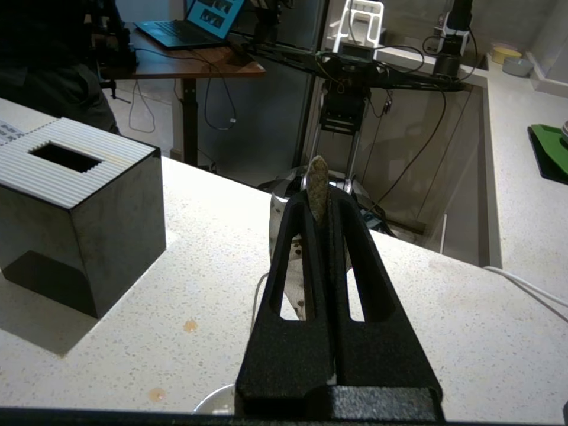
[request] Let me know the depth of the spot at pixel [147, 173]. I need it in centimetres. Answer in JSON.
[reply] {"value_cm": 42.0}
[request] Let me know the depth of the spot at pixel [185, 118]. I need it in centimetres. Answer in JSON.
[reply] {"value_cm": 151.5}
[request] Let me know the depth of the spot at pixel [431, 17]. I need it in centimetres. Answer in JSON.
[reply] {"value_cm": 168.7}
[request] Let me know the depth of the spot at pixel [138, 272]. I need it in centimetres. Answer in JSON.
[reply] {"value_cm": 46.5}
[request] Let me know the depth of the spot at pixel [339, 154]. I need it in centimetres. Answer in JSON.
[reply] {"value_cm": 150.0}
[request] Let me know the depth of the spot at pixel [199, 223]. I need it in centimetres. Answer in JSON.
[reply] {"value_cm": 56.2}
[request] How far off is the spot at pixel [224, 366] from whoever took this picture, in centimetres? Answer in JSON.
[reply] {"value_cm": 39.4}
